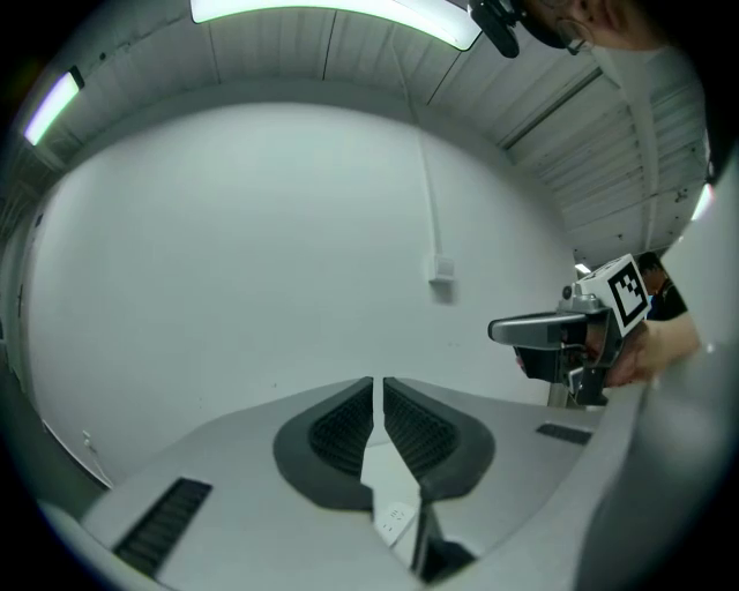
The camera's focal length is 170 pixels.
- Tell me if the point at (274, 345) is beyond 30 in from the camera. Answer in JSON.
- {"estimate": false}
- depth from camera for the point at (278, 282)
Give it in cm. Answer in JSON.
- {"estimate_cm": 45.1}
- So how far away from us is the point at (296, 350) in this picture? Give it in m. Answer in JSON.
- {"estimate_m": 0.440}
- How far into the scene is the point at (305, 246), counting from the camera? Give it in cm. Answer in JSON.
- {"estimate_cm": 48.4}
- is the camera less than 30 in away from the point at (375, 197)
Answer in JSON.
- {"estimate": true}
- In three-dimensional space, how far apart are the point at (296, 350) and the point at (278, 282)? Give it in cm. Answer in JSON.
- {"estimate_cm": 19.4}
